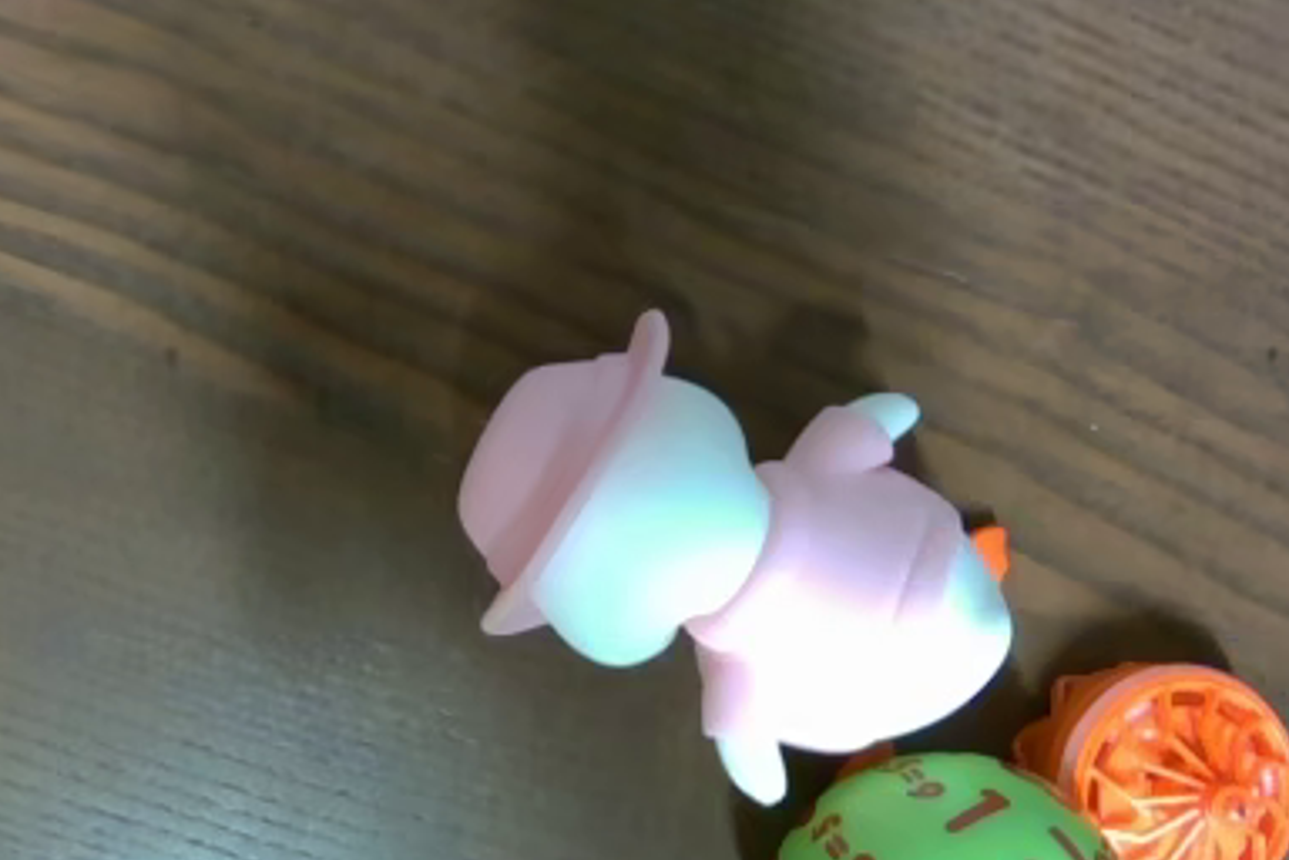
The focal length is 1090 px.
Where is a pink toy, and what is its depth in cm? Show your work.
Pixel: (646, 539)
Opposite edges: (507, 394), (976, 689)
Size in the image = √((976 − 507)² + (689 − 394)²) = 554 px
Real size ≈ 9.7 cm
Depth = focal length × real size ÷ size in the image = 1090 × 9.7 ÷ 554 = 19.1 cm
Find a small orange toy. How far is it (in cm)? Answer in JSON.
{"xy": [1163, 744], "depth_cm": 21.6}
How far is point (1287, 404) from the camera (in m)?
0.245
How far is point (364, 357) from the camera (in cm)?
22.4
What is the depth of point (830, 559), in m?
0.186
